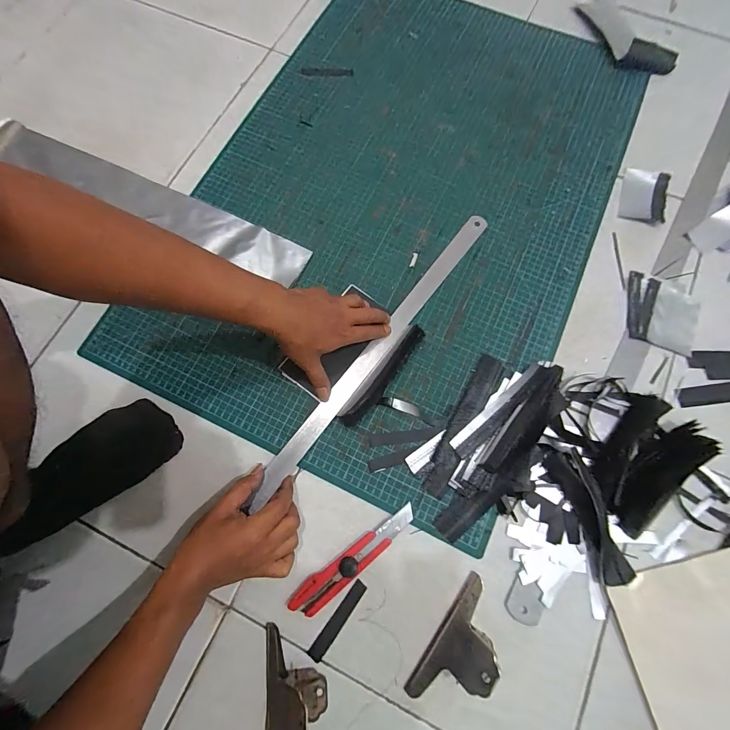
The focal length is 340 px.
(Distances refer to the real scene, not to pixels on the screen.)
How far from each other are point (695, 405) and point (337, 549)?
51.6 centimetres

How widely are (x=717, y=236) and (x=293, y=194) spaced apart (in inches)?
26.13

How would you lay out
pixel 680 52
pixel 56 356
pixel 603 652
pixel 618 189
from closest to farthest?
pixel 603 652 → pixel 56 356 → pixel 618 189 → pixel 680 52

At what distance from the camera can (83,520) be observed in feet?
1.347

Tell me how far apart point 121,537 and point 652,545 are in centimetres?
64.6

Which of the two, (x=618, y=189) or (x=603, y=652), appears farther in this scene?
(x=618, y=189)

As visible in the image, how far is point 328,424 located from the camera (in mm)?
444

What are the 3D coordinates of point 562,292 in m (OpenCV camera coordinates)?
(0.292, -0.107, 0.497)

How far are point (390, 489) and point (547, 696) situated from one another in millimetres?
277

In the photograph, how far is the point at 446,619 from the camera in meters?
0.383

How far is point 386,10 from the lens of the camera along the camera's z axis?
0.656 metres

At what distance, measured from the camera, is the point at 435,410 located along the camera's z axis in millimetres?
450

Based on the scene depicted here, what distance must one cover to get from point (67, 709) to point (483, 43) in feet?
3.378

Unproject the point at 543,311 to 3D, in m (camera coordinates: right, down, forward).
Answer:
(0.259, -0.077, 0.489)

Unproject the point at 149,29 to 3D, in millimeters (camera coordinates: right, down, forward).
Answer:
(-416, -649, 650)

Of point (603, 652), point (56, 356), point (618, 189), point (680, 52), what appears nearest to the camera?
point (603, 652)

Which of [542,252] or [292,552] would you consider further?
[542,252]

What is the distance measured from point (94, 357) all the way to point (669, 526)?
781 millimetres

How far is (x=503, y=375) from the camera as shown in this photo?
0.462 metres

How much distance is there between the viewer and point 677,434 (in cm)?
43.6

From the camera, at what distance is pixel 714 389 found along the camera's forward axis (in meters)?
0.463

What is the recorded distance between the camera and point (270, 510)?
36.6 centimetres
